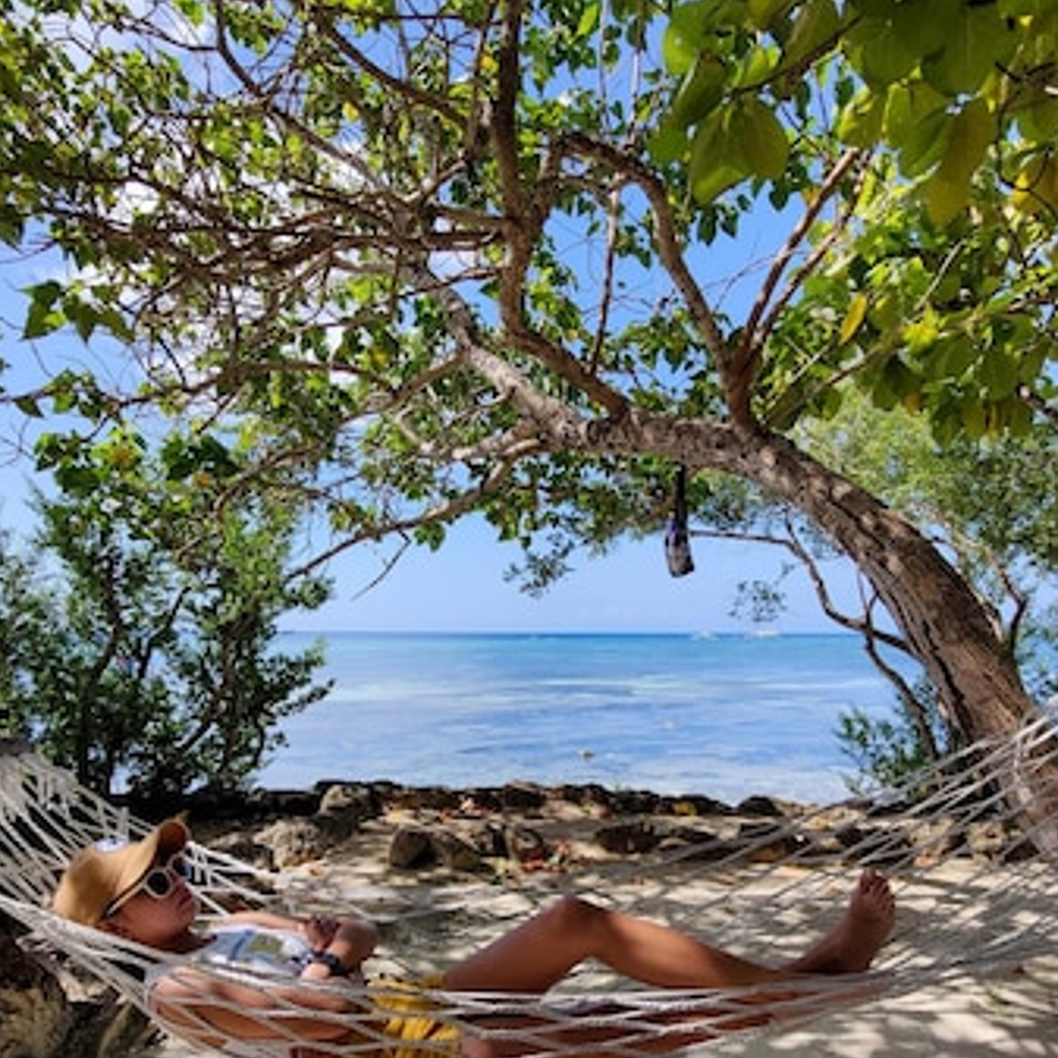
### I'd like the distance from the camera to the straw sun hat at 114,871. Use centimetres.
around 173.8 centimetres

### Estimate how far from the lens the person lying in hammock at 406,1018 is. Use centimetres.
around 153.2 centimetres

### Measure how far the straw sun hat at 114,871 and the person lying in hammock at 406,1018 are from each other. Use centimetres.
around 60.7 centimetres

